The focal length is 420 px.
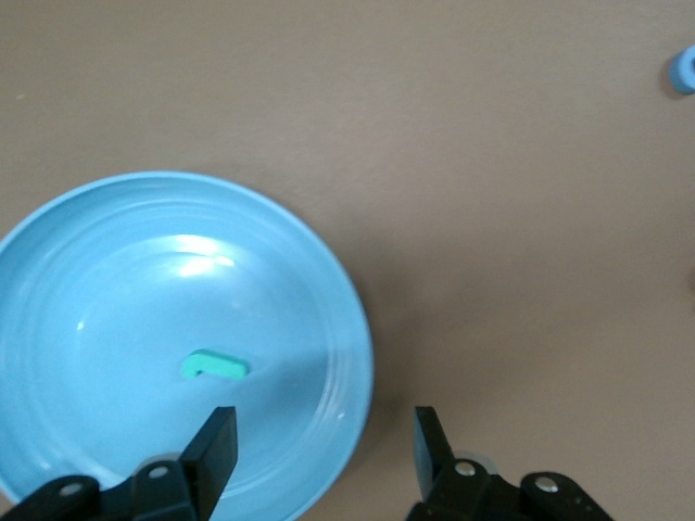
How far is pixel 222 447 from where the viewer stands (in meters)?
0.141

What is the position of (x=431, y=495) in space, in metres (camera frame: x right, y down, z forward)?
(0.019, 0.054, 0.097)

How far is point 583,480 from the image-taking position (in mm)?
258

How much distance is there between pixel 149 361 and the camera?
22.3cm

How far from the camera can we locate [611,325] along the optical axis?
249mm

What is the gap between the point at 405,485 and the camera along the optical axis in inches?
9.76

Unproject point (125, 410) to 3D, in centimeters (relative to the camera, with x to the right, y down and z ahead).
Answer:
(-12.1, 7.8, 22.3)

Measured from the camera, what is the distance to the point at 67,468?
0.218 metres

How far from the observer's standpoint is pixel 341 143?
0.742ft

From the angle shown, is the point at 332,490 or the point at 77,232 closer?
the point at 77,232

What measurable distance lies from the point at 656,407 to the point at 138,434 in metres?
0.304

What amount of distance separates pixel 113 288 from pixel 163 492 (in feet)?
0.480

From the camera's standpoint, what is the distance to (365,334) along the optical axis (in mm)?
214

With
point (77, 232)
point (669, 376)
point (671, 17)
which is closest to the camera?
point (77, 232)

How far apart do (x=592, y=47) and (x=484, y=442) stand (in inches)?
9.22

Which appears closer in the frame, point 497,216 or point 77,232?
point 77,232

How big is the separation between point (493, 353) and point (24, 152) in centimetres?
27.5

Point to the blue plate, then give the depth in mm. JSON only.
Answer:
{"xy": [99, 250], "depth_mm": 214}
